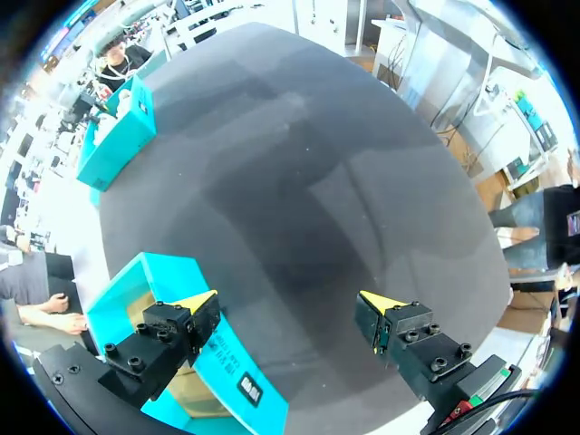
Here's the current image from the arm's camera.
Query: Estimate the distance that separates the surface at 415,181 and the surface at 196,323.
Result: 42.5 cm.
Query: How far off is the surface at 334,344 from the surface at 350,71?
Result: 69.0 cm.
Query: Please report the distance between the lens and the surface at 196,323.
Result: 7.7 cm.
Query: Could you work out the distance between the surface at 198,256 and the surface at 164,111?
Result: 51.5 cm.
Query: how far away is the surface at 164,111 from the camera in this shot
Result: 46.5 cm.
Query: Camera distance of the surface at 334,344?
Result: 28.6 cm.
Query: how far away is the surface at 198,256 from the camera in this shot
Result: 34.5 cm.
